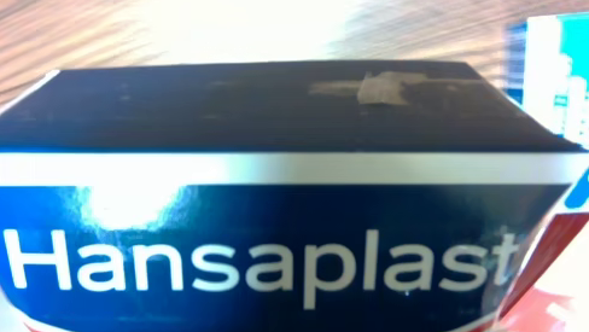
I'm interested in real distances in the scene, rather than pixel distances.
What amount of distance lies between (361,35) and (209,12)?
95 millimetres

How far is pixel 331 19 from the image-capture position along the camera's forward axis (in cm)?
24.2

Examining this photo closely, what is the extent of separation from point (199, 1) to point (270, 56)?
0.055 metres

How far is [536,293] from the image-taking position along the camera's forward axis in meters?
0.252

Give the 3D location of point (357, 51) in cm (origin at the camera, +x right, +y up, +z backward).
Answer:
(3.8, 7.0, -24.6)

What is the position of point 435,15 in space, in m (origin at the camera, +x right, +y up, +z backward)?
(0.082, 0.089, -0.240)

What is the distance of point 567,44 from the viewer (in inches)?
8.52

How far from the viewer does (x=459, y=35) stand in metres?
0.242

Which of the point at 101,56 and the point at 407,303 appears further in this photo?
the point at 101,56

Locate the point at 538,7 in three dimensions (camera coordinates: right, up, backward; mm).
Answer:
(140, 91, -238)

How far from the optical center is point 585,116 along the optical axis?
22.4 centimetres

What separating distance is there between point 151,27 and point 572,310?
1.039 ft

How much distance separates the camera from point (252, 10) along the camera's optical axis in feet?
0.793

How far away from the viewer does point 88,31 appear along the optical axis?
24.7cm

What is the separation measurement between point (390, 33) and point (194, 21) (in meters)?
0.120

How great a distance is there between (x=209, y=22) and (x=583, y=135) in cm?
22.5

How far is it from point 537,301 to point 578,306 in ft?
0.073

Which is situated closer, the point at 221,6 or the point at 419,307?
the point at 419,307

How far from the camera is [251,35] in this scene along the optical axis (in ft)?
0.805

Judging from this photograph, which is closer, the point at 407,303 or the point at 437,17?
the point at 407,303

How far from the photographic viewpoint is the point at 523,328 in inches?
10.22
